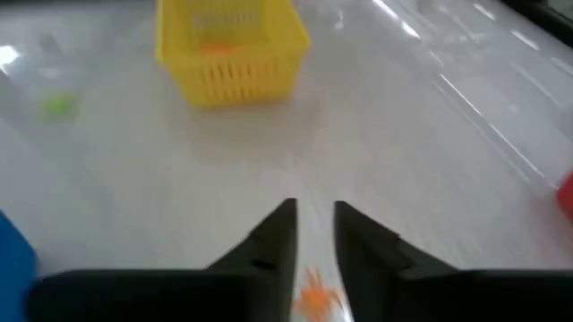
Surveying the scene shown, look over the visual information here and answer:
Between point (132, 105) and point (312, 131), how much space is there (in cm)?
16.3

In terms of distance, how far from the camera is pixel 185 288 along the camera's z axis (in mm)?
35

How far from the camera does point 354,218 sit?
8.7 cm

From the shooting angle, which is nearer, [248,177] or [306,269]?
[306,269]

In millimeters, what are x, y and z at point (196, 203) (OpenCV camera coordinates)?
(-67, 30, 203)

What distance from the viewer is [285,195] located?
209 mm

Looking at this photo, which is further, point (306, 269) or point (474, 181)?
point (474, 181)

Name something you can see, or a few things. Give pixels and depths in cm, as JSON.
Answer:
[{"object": "orange trinket", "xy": [315, 296], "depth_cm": 16.7}]

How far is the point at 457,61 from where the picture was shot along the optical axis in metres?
0.32

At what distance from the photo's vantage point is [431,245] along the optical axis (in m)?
0.19

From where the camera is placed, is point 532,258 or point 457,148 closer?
point 532,258

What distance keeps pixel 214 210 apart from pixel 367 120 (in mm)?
152

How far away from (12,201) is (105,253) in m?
0.09

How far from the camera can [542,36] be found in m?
0.35

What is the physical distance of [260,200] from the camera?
8.11 inches

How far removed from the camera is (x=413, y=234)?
0.19 meters

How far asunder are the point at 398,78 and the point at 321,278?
21.9cm

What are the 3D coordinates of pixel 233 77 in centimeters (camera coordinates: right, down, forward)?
(-4.7, -6.8, 23.3)
